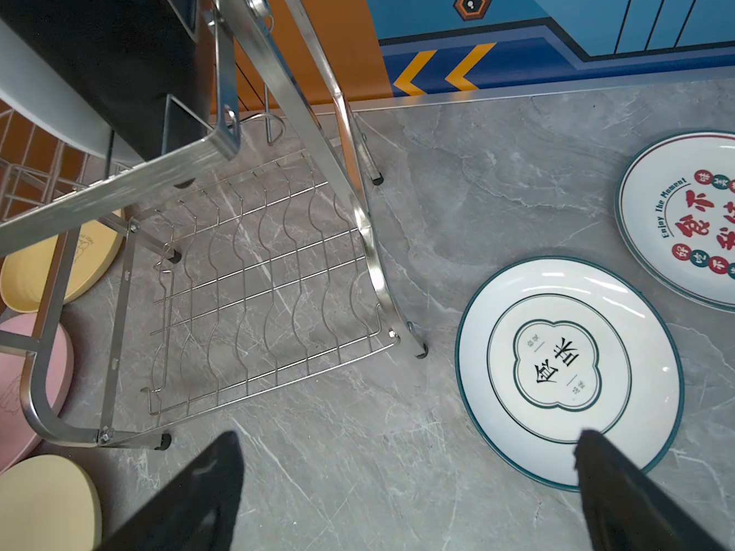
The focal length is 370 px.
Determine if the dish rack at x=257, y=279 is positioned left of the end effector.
yes
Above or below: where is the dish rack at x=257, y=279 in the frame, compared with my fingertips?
above
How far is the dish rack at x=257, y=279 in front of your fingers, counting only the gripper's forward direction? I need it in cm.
35.5
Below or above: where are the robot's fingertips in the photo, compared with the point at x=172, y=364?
below
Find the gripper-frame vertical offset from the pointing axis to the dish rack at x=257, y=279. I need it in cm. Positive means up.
-17.9
